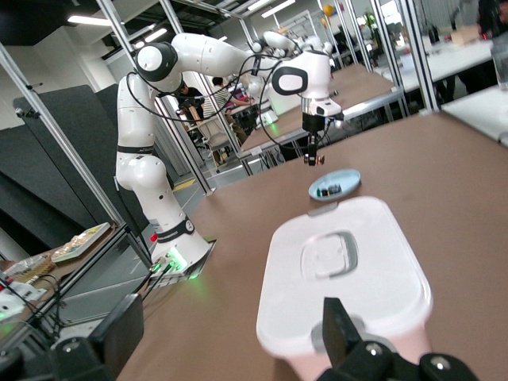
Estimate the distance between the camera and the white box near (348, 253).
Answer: From where the picture was taken, the white box near (348, 253) is about 481 millimeters away.
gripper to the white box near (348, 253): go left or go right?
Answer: To center on the white box near (348, 253), the arm must translate right.
